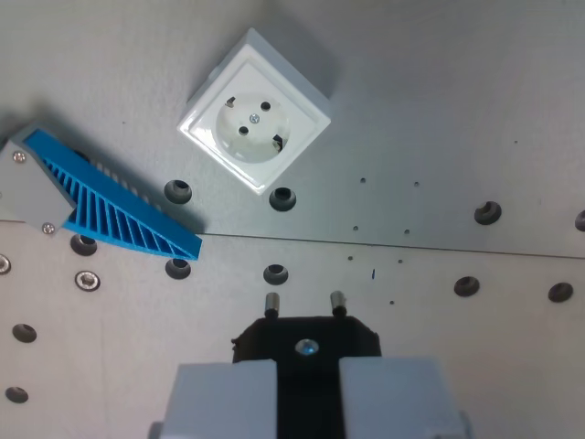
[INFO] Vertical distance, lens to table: 0.339 meters
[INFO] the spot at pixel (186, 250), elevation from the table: 0.032 meters
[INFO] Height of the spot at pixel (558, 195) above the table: 0.000 meters
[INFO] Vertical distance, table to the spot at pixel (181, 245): 0.031 meters
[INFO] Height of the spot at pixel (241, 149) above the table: 0.045 meters
